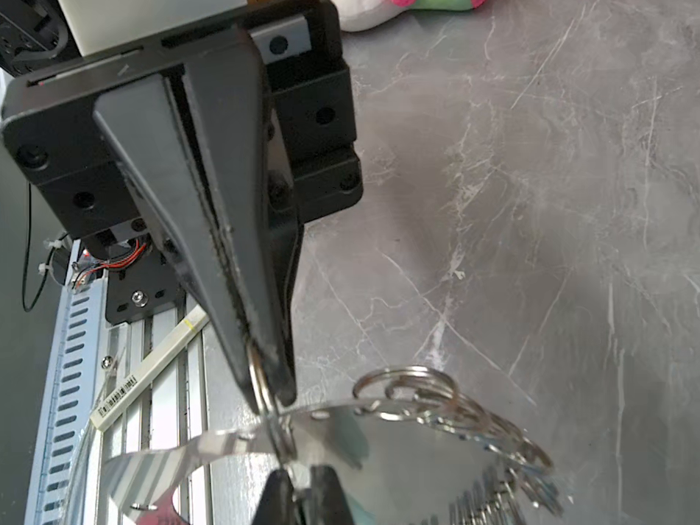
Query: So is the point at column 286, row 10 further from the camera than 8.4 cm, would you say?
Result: Yes.
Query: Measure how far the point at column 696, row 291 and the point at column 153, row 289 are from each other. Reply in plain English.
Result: About 37.9 cm.
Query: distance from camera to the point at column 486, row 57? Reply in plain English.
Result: Depth: 46.5 cm.
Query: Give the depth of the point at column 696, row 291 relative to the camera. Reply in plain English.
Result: 32.3 cm.
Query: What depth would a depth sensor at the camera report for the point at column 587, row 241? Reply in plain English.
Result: About 35.2 cm.
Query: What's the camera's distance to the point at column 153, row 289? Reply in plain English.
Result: 40.1 cm from the camera.
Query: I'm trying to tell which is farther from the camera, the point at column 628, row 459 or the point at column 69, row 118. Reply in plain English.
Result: The point at column 628, row 459 is the farther one.
